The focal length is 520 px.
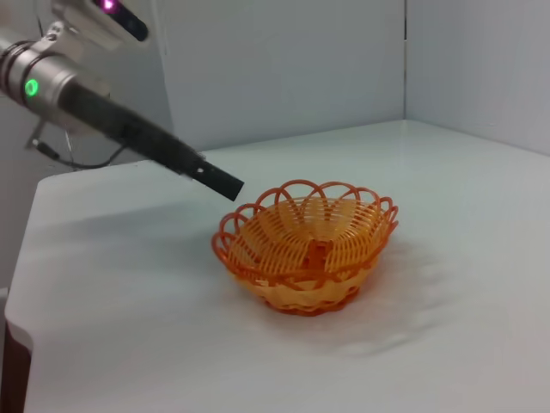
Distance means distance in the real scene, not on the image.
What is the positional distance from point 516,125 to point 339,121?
0.284 m

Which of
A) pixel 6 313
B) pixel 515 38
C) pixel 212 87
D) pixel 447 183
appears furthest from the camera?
pixel 212 87

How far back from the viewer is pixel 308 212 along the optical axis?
1.416 ft

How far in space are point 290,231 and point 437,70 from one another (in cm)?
49.5

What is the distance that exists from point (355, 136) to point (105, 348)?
0.570m

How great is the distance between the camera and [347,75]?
33.23 inches

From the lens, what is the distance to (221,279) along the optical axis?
40.1cm

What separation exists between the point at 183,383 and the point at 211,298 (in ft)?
0.298

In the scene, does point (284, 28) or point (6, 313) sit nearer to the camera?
point (6, 313)

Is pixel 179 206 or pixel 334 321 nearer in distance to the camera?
pixel 334 321

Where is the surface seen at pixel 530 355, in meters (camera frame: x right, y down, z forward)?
(0.136, 0.081, 0.287)

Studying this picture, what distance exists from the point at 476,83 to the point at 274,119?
0.301 metres

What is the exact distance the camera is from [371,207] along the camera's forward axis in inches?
16.23

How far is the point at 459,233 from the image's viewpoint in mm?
442

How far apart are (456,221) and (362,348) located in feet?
0.677

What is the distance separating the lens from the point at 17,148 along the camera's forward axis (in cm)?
102.1

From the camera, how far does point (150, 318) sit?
356 mm

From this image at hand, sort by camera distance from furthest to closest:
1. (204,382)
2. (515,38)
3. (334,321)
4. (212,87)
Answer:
(212,87) → (515,38) → (334,321) → (204,382)

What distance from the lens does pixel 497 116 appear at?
0.698 meters

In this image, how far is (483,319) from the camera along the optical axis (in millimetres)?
322

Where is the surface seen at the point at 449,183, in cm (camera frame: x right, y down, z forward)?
(18.1, -2.6, 56.3)

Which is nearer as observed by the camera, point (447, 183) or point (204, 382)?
point (204, 382)

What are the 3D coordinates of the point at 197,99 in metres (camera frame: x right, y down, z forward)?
(-0.126, -0.164, 0.786)
